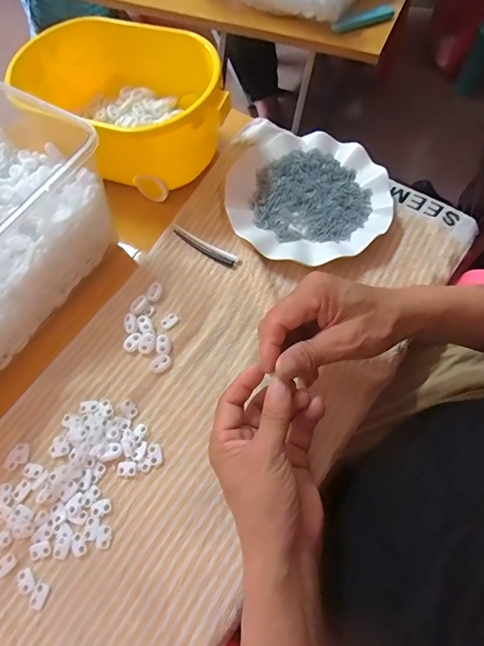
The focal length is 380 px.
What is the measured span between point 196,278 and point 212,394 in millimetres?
133

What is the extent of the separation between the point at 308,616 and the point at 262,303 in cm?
27.0

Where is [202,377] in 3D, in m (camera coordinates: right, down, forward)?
(-0.039, 0.055, 0.379)

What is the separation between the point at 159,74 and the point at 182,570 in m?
0.56

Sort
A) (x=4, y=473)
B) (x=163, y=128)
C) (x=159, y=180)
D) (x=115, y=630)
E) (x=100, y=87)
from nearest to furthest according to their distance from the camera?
(x=115, y=630) → (x=4, y=473) → (x=163, y=128) → (x=159, y=180) → (x=100, y=87)

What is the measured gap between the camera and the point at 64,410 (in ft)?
1.22

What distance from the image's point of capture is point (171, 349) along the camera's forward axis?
0.39 m

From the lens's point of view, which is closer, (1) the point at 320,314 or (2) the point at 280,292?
(1) the point at 320,314

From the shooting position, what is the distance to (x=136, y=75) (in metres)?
0.51

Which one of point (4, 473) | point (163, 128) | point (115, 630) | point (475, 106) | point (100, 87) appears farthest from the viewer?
point (475, 106)

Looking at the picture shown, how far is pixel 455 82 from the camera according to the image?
1336mm

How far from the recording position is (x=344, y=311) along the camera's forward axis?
0.923 feet

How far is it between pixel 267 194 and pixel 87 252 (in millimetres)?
214

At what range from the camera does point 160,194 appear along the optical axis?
467mm

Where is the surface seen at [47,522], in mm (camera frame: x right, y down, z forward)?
(-171, 175, 325)

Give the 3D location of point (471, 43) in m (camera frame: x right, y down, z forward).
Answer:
(0.718, -0.870, 1.251)

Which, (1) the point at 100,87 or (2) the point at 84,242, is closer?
(2) the point at 84,242

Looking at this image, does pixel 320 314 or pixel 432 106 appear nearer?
pixel 320 314

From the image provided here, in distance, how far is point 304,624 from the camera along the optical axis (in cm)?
24.0

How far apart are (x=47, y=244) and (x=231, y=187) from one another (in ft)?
0.69

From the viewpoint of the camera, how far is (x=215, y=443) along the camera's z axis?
0.960 ft

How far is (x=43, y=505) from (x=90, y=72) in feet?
1.69

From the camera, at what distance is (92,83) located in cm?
51.9
